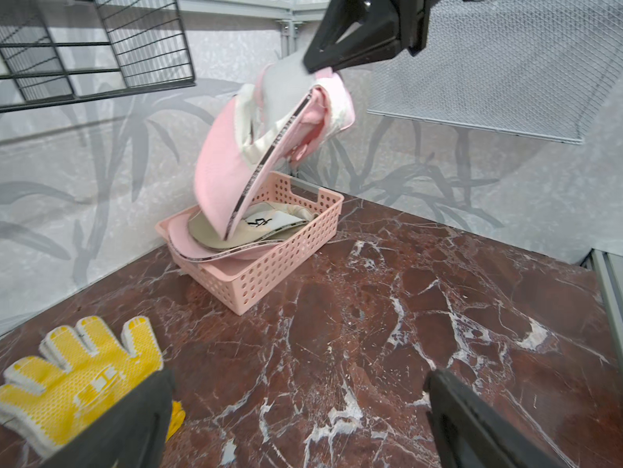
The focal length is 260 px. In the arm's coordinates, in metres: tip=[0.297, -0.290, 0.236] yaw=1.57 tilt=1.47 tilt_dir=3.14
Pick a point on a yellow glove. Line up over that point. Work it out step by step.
Yellow glove: at (56, 394)
Going straight down, the gripper lands: below the image
Error right in the image ≈ -0.275 m
Error up in the image ≈ 0.106 m
Image right, in the arm's axes = (cos(yaw), sin(yaw)) = (cos(1.57), sin(1.57)) = (0.001, 1.000)
Image up, in the arm's axes = (-sin(yaw), cos(yaw)) = (-1.000, 0.001)
Move = error right × image right + error up × image up = -0.275 × (0.001, 1.000) + 0.106 × (-1.000, 0.001) = (-0.106, -0.275) m
Target = tip + move = (0.297, -0.290) + (-0.106, -0.275) = (0.191, -0.565) m
Distance to move = √((-0.106)² + (-0.275)²) = 0.295 m
Lined up before moving (within 0.02 m)? 0.295 ≥ 0.02, so no
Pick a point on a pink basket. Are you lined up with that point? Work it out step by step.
Pink basket: at (239, 281)
Going straight down, the gripper lands: below the image
Error right in the image ≈ -0.084 m
Error up in the image ≈ 0.220 m
Image right, in the arm's axes = (cos(yaw), sin(yaw)) = (cos(1.57), sin(1.57)) = (0.001, 1.000)
Image up, in the arm's axes = (-sin(yaw), cos(yaw)) = (-1.000, 0.001)
Move = error right × image right + error up × image up = -0.084 × (0.001, 1.000) + 0.220 × (-1.000, 0.001) = (-0.220, -0.084) m
Target = tip + move = (0.297, -0.290) + (-0.220, -0.084) = (0.077, -0.374) m
Distance to move = √((-0.220)² + (-0.084)²) = 0.235 m
Lined up (within 0.02 m)? 0.235 ≥ 0.02, so no
